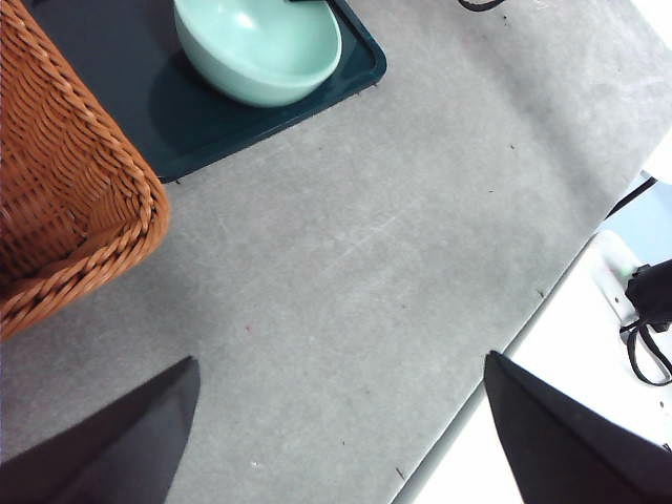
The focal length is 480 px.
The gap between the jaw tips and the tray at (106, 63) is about 308mm.
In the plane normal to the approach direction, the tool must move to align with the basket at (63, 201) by 164mm to the left and 1mm up.
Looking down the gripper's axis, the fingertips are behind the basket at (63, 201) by 167mm.
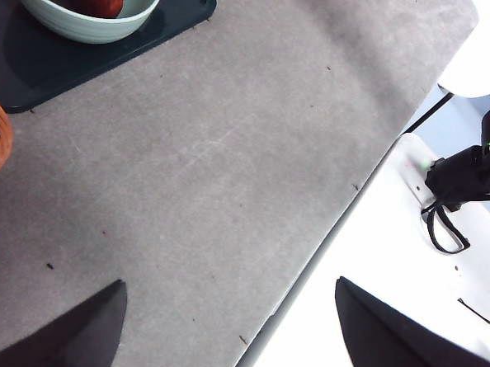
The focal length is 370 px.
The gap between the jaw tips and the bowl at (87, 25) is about 252mm.
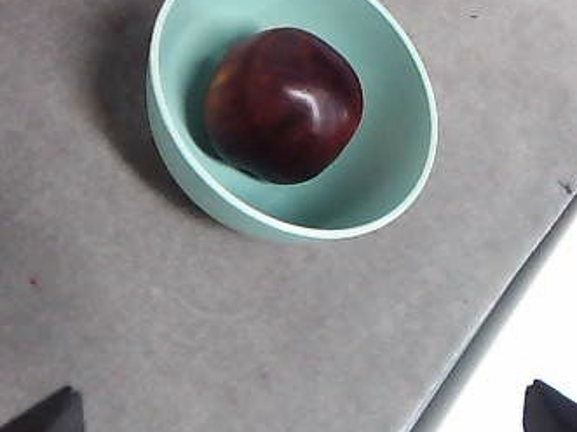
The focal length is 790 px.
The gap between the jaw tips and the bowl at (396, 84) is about 234mm.
